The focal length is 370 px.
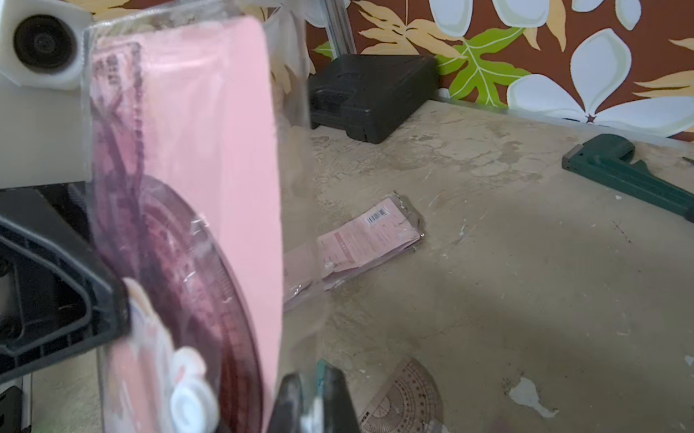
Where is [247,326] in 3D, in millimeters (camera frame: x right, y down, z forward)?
(-24, 24, 89)

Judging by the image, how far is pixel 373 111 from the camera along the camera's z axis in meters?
0.57

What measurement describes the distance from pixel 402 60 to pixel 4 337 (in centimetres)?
65.6

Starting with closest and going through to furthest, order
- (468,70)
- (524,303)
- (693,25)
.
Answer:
(524,303) < (693,25) < (468,70)

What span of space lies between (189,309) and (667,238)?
43.0 centimetres

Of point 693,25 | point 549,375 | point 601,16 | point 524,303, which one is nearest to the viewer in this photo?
point 549,375

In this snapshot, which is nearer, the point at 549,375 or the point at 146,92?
the point at 146,92

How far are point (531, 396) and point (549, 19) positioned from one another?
0.43 meters

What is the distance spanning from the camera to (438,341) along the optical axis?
14.09 inches

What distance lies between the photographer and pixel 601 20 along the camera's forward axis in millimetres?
462

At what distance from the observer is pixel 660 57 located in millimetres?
447

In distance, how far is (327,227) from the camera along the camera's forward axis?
506mm

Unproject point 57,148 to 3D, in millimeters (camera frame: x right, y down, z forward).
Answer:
(-129, -28, 150)

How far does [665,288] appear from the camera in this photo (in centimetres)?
34.5

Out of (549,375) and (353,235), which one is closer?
(549,375)

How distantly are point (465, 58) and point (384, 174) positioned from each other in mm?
243

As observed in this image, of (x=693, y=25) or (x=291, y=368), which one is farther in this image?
(x=693, y=25)

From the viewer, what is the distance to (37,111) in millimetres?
139

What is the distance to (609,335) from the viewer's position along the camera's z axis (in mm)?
329

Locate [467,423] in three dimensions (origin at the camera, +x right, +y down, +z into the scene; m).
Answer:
(0.088, 0.143, 0.308)

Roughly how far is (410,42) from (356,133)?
0.21 metres

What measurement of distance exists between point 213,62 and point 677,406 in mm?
356

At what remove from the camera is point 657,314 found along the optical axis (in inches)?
13.08
